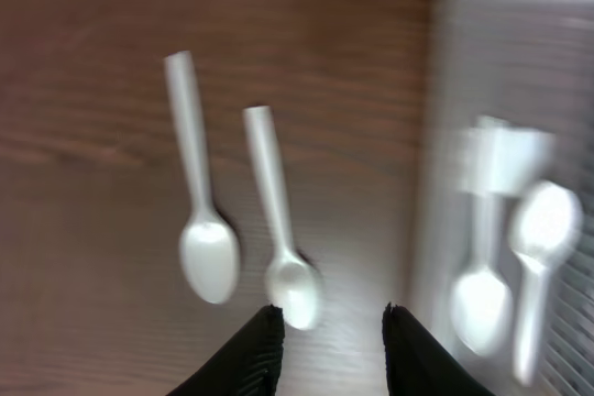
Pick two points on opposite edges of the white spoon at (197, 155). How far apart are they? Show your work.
Real size ≈ 17.8 cm
Edges: (186, 52), (214, 303)
Size in pixels = √((214 − 186)² + (303 − 52)²) = 253 px
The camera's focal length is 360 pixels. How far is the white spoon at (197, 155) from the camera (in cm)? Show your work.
Distance = focal length × real size ÷ size in pixels = 360 × 17.8 ÷ 253 = 25.3 cm
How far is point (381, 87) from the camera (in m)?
0.237
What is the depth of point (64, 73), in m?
0.229
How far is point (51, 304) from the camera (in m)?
0.268
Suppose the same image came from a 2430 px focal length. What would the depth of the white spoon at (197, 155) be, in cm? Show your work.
Distance = focal length × real size ÷ size in pixels = 2430 × 17.8 ÷ 253 = 171.0 cm
